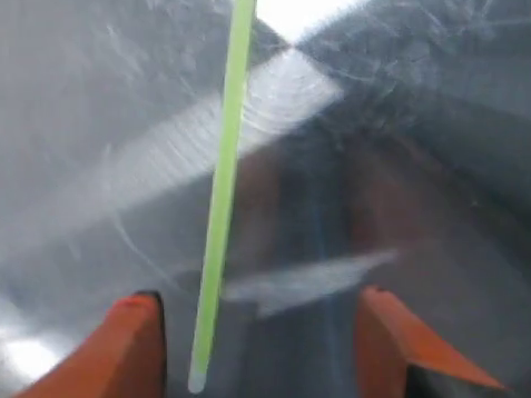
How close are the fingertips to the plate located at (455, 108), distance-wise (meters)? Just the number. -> 0.07
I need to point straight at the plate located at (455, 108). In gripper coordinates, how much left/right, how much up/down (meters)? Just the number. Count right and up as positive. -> [0.05, 0.04]
